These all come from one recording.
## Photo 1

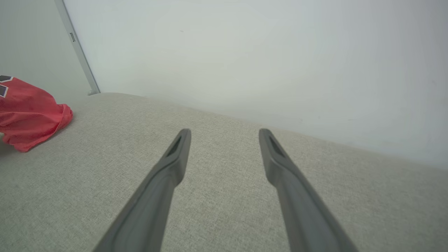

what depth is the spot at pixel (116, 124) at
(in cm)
~35.6 centimeters
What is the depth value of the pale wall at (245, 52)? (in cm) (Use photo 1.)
~44.7 centimeters
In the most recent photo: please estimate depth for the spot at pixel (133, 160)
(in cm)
~26.0 centimeters
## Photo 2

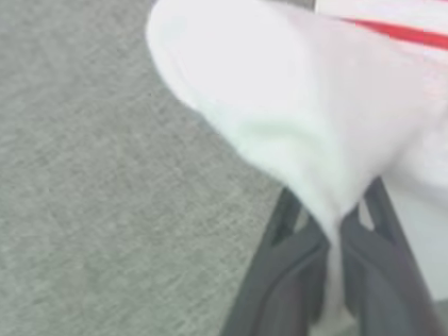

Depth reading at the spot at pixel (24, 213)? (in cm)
~16.9 centimeters
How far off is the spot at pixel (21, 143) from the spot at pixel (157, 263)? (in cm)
~5.9 centimeters
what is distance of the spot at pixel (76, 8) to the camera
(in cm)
~18.8 centimeters
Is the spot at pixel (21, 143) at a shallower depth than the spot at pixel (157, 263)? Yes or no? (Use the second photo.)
No
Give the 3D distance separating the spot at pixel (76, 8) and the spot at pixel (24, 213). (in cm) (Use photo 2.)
~7.0 centimeters
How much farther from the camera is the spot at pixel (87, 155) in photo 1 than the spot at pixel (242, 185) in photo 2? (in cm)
11.9 centimeters
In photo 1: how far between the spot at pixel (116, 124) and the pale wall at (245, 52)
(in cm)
~35.1 centimeters
